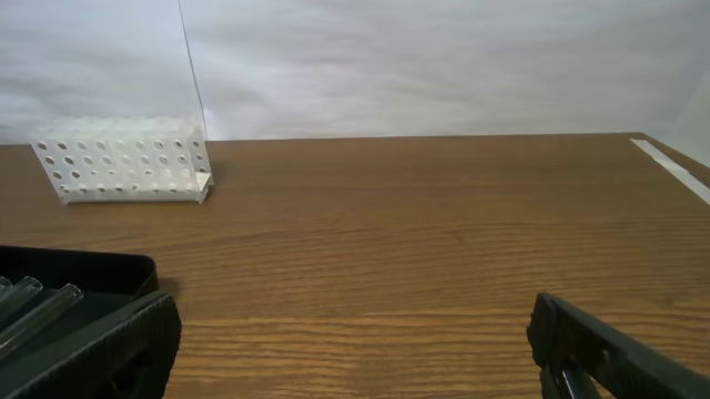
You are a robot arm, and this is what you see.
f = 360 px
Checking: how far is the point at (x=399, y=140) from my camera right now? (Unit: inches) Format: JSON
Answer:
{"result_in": 24.7}
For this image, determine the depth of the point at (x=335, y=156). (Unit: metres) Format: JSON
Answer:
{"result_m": 0.573}
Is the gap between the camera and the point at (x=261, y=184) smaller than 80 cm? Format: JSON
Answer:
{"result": true}
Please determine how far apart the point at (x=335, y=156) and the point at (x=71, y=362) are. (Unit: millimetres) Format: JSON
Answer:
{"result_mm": 519}
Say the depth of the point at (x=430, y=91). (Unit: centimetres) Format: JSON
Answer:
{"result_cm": 59.9}
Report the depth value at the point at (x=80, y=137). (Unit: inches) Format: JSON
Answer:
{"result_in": 16.4}
